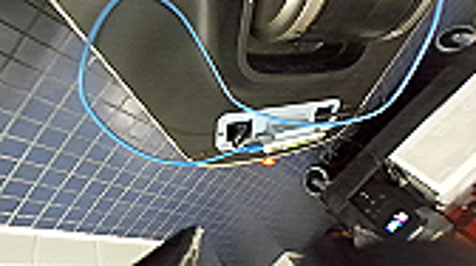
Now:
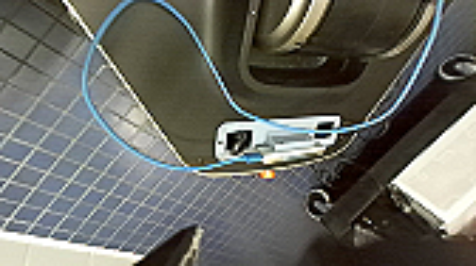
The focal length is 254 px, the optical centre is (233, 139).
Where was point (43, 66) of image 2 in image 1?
[32, 60]
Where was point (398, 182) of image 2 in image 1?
[394, 157]
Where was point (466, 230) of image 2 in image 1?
[459, 200]
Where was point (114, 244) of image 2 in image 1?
[120, 231]
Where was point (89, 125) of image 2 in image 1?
[85, 117]
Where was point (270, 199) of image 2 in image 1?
[270, 179]
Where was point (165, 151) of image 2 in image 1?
[163, 140]
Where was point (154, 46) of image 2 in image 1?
[147, 41]
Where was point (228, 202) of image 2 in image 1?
[228, 185]
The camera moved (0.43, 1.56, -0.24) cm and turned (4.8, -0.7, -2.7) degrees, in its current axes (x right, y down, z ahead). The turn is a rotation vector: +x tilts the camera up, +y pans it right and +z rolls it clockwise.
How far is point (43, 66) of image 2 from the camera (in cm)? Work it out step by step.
In image 1: (32, 60)
Lens distortion: small
Corrected for the turn = (32, 60) rotated by (-4.8, 0.7, 2.7) degrees = (45, 74)
Parallax in y = 74 − 66 = 8 px, too small to triangulate
Depth ≈ 47.9 cm
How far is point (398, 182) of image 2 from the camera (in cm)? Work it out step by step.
In image 1: (394, 157)
Lens distortion: small
Corrected for the turn = (394, 157) rotated by (-4.8, 0.7, 2.7) degrees = (399, 187)
Parallax in y = 187 − 182 = 5 px, too small to triangulate
Depth ≈ 94.0 cm
